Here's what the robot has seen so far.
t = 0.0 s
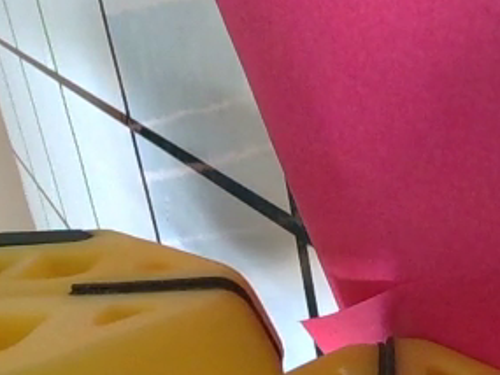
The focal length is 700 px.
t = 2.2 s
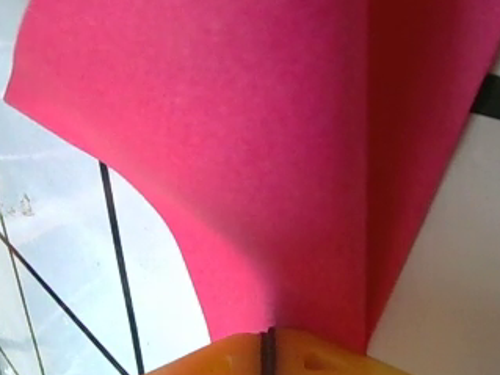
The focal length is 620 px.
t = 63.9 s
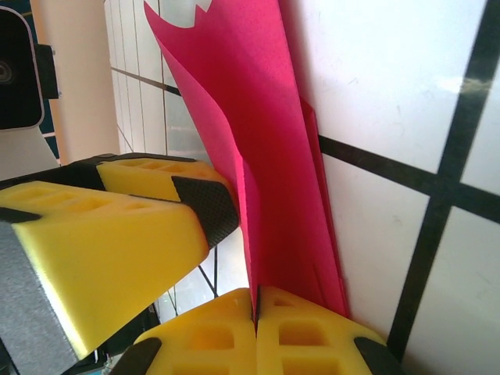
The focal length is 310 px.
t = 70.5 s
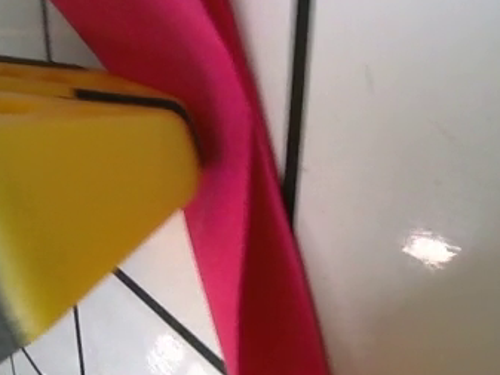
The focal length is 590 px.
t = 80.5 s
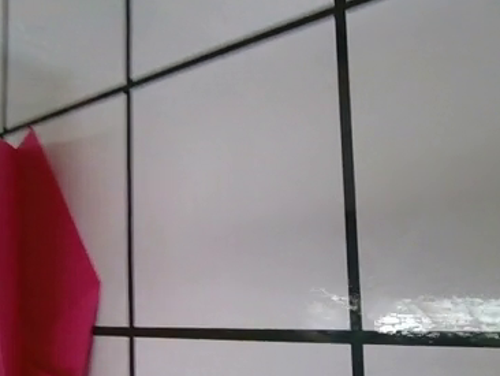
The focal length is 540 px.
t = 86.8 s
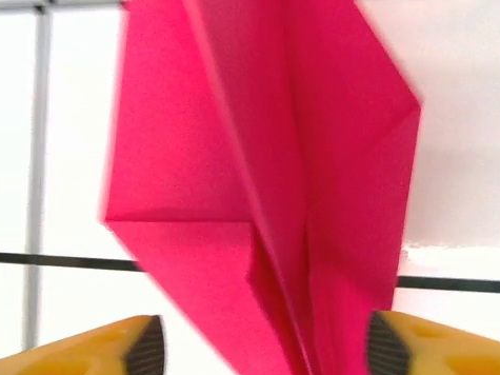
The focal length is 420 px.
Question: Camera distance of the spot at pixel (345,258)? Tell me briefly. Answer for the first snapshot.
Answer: Maybe 10.2 cm.

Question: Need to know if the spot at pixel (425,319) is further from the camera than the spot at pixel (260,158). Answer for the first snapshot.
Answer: Nope

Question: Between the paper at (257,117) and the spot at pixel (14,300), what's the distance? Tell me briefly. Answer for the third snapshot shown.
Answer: Around 7.8 cm.

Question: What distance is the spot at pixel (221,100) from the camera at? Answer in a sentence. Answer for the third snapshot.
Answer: It's roughly 10.6 cm from the lens.

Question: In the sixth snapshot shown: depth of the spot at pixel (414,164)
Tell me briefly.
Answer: Roughly 13.8 cm from the viewpoint.

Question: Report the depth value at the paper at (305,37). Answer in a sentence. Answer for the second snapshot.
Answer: Its depth is about 6.2 cm.

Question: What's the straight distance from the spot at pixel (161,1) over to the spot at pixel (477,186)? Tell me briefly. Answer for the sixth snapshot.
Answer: Approximately 12.8 cm.

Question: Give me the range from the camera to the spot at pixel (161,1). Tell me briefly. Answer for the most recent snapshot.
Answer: Roughly 15.2 cm.

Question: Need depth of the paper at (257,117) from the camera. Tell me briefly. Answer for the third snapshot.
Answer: 8.8 cm, roughly.

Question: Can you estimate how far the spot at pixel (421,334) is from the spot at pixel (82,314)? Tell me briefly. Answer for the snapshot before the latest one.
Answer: Best guess: 14.9 cm.

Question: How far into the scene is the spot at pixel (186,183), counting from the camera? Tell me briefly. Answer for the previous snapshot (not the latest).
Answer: 20.3 cm, roughly.

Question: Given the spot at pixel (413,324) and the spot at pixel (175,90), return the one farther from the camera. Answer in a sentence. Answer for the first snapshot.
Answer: That's the spot at pixel (175,90).

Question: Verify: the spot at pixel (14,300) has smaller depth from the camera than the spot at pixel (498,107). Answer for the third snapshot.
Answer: Nope

